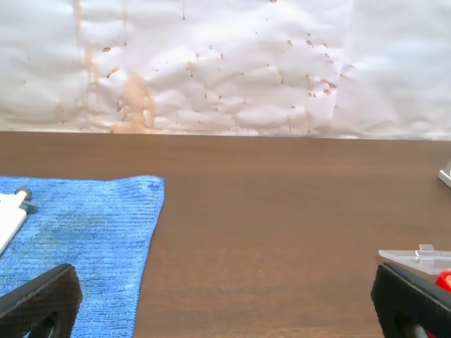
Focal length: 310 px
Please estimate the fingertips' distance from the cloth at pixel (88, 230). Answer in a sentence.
I estimate 305 mm.

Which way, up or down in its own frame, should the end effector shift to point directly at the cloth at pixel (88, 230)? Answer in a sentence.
Shift down.

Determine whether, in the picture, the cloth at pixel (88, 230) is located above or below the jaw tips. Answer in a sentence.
In the picture, the cloth at pixel (88, 230) is above the jaw tips.

